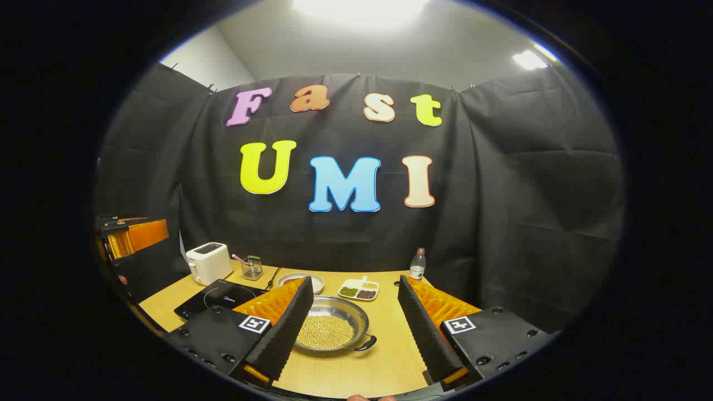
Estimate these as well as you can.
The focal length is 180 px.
**how far away is the divided dish seen at (360, 289) from the camera in this shot
No need to be exact.**
658 mm

**In this picture, how far from the camera is the shallow steel pot seen at (328, 329)? No need to be exact.**
401 mm

**Tell me the distance from the viewpoint to the bottle seen at (418, 264). No need to be exact.**
645 mm

**Distance of the bottle seen at (418, 264) relative to the divided dish seen at (360, 289)? No need to be exact.**
260 mm

